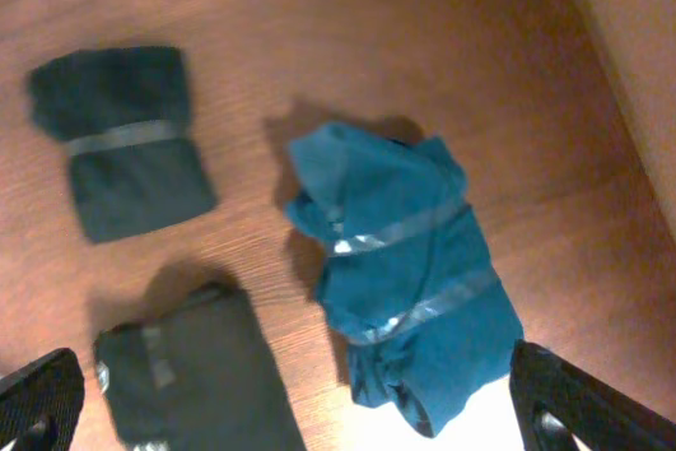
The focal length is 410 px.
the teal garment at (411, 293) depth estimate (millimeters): 292
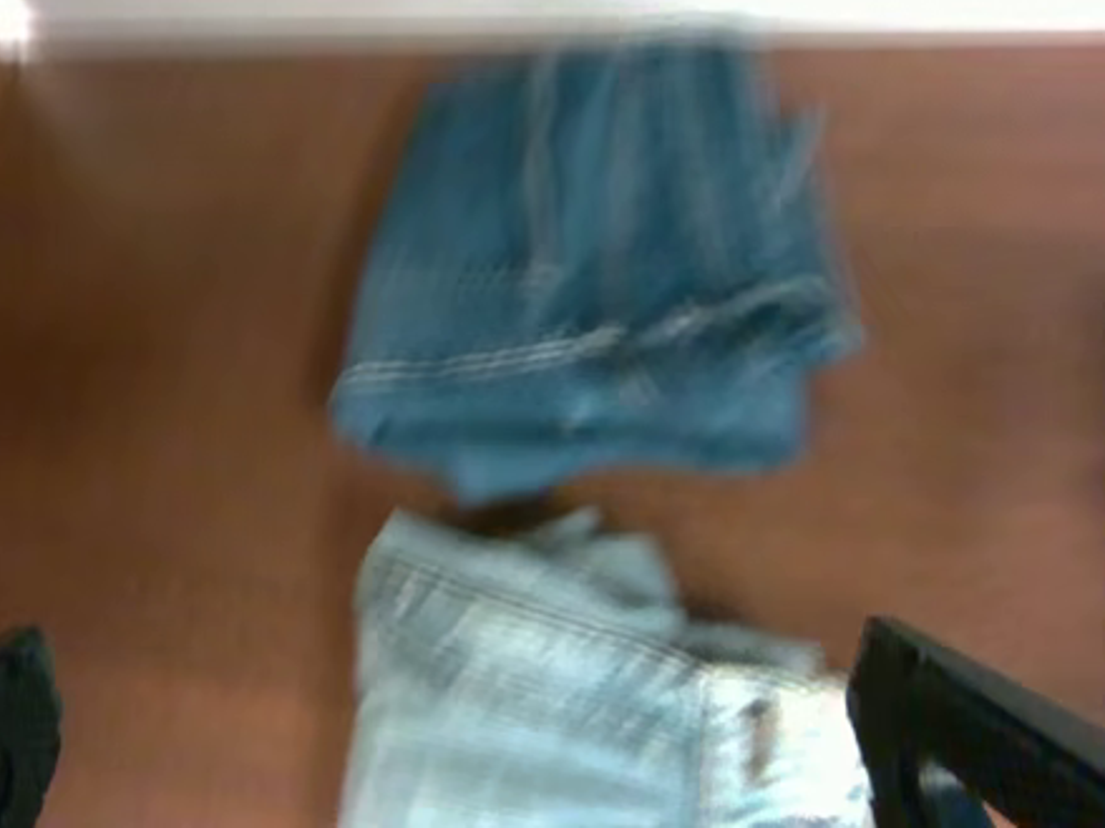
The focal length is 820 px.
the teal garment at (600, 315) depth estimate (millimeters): 370
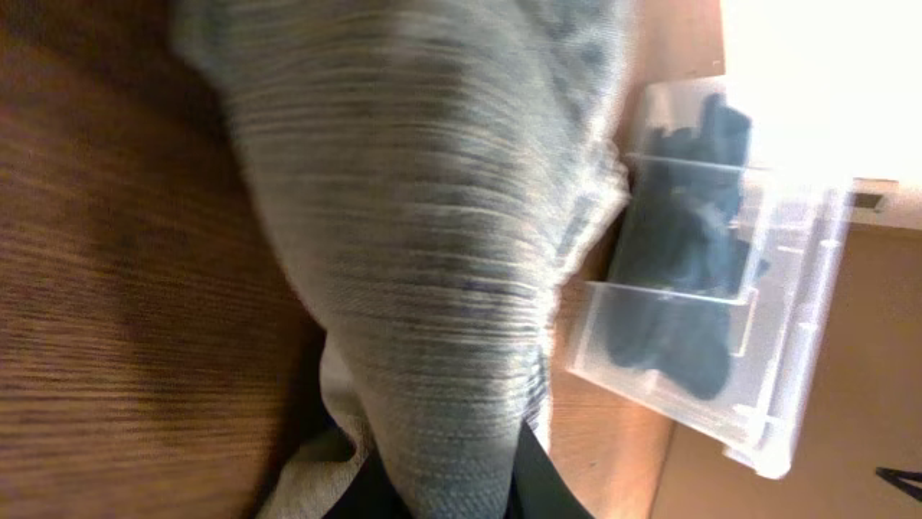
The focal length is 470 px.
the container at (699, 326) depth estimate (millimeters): 306
